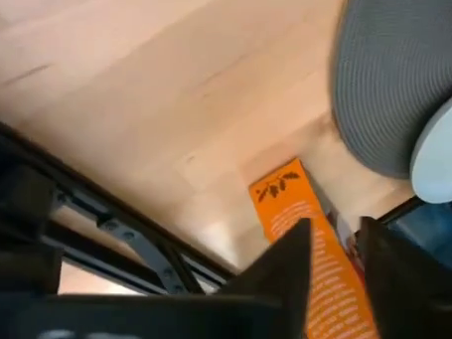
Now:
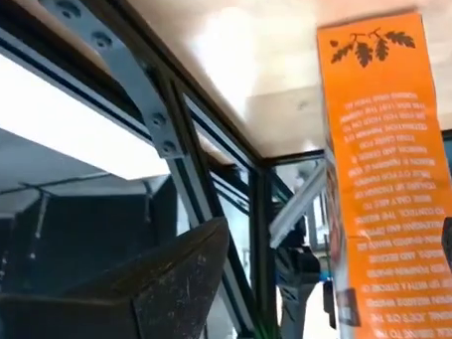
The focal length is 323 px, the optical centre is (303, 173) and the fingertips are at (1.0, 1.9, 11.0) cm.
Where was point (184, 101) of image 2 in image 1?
[182, 258]
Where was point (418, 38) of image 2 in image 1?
[300, 171]
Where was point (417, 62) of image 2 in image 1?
[302, 183]
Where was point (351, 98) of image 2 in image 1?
[273, 216]
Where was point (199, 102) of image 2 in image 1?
[192, 257]
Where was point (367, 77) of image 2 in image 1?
[278, 202]
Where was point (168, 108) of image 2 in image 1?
[173, 265]
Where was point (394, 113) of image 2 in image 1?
[295, 215]
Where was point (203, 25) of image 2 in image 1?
[184, 209]
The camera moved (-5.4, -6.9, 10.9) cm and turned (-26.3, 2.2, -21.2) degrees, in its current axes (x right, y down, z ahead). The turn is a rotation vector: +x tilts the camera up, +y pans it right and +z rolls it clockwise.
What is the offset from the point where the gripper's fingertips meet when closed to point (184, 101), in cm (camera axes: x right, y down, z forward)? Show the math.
Match in image 1: (182, 258)
Lens distortion: small
With the camera's turn undone = (182, 258) rotated by (26.3, -2.2, 21.2) degrees = (170, 56)
Shift in y = 56 - 101 = -45 px
Pixels from centre = 56 - 173 = -117 px
Depth = (focal length * move down - pixels from centre * move ahead) / shift = (323 * (-6.9) - (-117) * 10.9) / (-45) = (-2228.7 - (-1275.3)) / (-45) = -953.4 / (-45) = 21.2 cm
Right of the camera = (x - centre x) * depth / focal length = (184 - 303) * 21.2 / 323 = -7.8 cm
Down from the camera = (y - centre y) * depth / focal length = (101 - 173) * 21.2 / 323 = -4.7 cm
Offset = (right, down, depth) - fingertips = (-7.8, -4.7, 21.2) - (1.0, 1.9, 11.0) = (-8.8, -6.6, 10.2) cm
Is that point where the fingertips would close? no
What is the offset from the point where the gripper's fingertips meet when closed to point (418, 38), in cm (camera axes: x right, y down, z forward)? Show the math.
Match in image 1: (300, 171)
Lens distortion: small
With the camera's turn undone = (300, 171) rotated by (26.3, -2.2, 21.2) degrees = (317, 11)
Shift in x = 317 - 418 = -101 px
Pixels from centre = 317 - 303 = 14 px
Depth = (focal length * move right - pixels from centre * move ahead) / shift = (323 * (-5.4) - 14 * 10.9) / (-101) = (-1744.2 - 152.6) / (-101) = -1896.8 / (-101) = 18.8 cm
Right of the camera = (x - centre x) * depth / focal length = (418 - 303) * 18.8 / 323 = 6.7 cm
Down from the camera = (y - centre y) * depth / focal length = (38 - 173) * 18.8 / 323 = -7.9 cm
Offset = (right, down, depth) - fingertips = (6.7, -7.9, 18.8) - (1.0, 1.9, 11.0) = (5.7, -9.8, 7.8) cm
Is that point where the fingertips would close? no
